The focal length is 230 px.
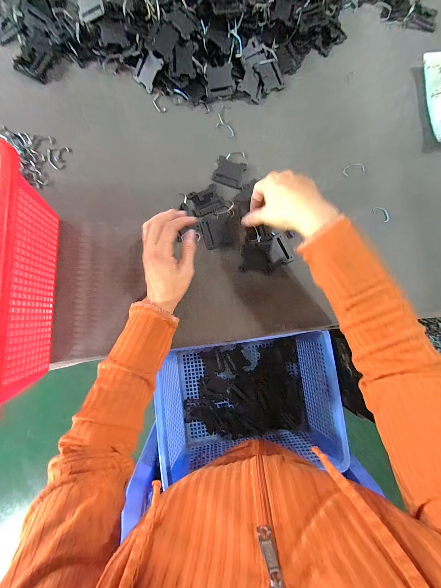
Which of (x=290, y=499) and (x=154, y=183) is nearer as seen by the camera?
(x=290, y=499)

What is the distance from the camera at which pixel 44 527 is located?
0.629 feet

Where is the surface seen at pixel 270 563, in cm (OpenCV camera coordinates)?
(3.3, 17.9, 15.0)

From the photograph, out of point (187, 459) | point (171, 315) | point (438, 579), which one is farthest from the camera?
point (187, 459)

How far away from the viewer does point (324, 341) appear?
38.5 cm

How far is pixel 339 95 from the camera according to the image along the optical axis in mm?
402

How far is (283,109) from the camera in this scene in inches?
15.63

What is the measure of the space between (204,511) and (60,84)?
0.636 metres

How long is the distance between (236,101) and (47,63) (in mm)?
327

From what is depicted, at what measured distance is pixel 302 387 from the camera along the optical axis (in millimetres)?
463

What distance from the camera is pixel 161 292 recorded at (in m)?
0.299

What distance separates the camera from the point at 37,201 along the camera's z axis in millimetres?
299

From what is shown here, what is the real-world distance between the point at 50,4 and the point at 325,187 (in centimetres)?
57.0

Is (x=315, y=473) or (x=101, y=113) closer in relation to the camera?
(x=315, y=473)

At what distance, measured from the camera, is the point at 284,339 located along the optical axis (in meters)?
0.480

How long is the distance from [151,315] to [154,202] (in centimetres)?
19.1

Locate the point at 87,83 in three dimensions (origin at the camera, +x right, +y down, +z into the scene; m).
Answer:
(-0.228, -0.360, 0.385)

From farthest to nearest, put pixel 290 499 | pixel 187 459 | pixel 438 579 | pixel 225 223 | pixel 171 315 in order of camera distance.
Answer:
1. pixel 187 459
2. pixel 225 223
3. pixel 171 315
4. pixel 290 499
5. pixel 438 579

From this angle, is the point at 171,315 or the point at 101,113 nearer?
the point at 171,315

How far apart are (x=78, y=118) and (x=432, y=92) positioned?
609mm

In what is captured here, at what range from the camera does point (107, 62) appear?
1.266 ft

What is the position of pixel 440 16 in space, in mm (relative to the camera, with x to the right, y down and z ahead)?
(424, -533, 433)

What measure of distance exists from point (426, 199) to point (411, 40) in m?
0.312
